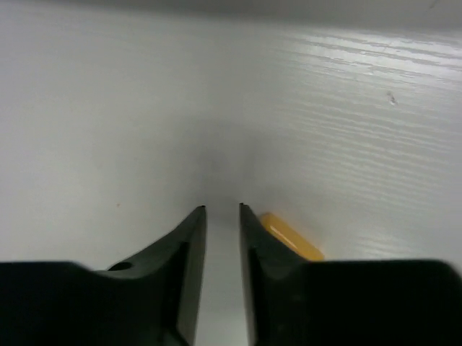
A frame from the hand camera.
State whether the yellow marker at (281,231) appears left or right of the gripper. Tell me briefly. Easy: right.
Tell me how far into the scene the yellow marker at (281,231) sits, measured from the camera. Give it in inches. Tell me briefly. About 6.4 inches.
